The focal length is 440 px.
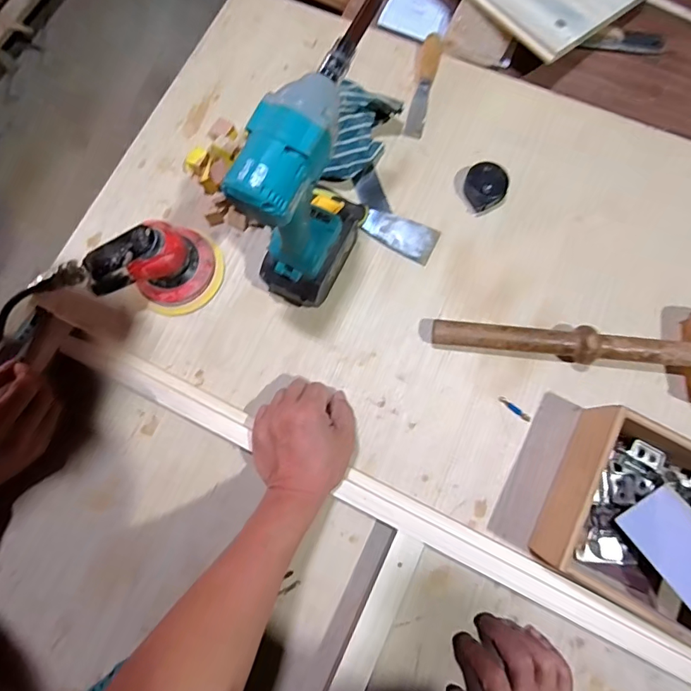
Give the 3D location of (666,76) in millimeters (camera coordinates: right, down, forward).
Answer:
(458, -384, 582)

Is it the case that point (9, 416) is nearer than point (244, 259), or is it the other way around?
point (9, 416)

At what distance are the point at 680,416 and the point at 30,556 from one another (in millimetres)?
749

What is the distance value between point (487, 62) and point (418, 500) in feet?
1.948

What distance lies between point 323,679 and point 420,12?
87.2 cm

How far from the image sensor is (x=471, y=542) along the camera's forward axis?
0.492 metres

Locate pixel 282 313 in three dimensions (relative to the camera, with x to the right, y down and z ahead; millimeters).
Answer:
(-78, -42, 558)

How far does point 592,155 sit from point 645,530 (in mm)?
459

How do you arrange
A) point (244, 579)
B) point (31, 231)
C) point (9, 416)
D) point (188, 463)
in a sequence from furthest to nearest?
point (31, 231) > point (188, 463) > point (9, 416) > point (244, 579)

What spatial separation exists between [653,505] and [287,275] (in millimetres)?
438

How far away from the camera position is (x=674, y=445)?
0.457 meters

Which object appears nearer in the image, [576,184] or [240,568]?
[240,568]

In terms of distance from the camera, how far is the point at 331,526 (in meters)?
0.514

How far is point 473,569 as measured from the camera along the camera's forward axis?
19.42 inches

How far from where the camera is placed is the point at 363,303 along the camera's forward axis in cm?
55.5

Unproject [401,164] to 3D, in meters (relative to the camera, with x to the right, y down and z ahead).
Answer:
(0.078, -0.249, 0.585)

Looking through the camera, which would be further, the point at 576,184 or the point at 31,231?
the point at 31,231

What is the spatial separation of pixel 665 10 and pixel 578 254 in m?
0.428

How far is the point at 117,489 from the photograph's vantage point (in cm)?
52.9

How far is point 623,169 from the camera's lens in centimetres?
56.3

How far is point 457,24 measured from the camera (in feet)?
1.936

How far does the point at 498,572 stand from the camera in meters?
0.491

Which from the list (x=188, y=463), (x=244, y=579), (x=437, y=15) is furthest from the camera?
(x=437, y=15)
